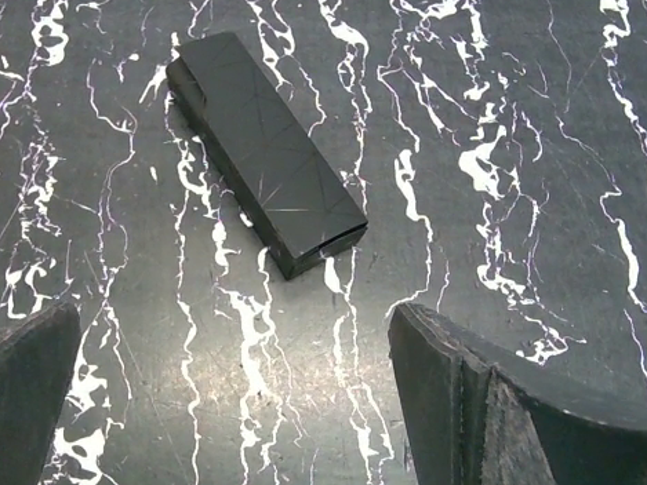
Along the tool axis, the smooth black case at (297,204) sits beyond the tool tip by 137 mm.
